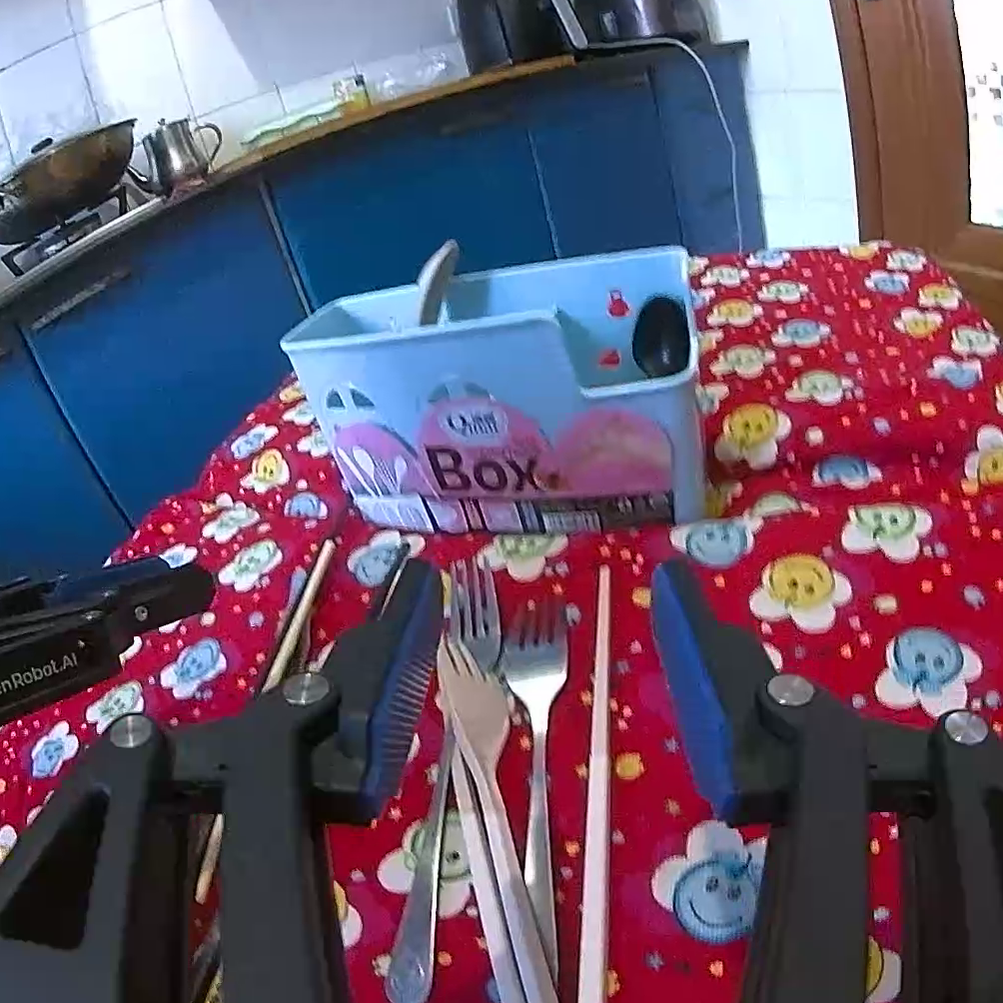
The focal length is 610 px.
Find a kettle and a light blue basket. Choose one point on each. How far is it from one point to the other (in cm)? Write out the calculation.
Kettle: pixel (178, 160), depth ≈ 93.2 cm
Light blue basket: pixel (516, 413), depth ≈ 25.3 cm
Gap in the image plane ≈ 83.3 cm
Depth gap = 93.2 - 25.3 = 67.9 cm
Straight-line distance = sqrt(gap in the image plane^2 + depth gap^2) = sqrt(83.3^2 + 67.9^2) = 107.5 cm
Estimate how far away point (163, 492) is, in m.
0.73
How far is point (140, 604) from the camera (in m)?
0.16
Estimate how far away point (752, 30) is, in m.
1.26
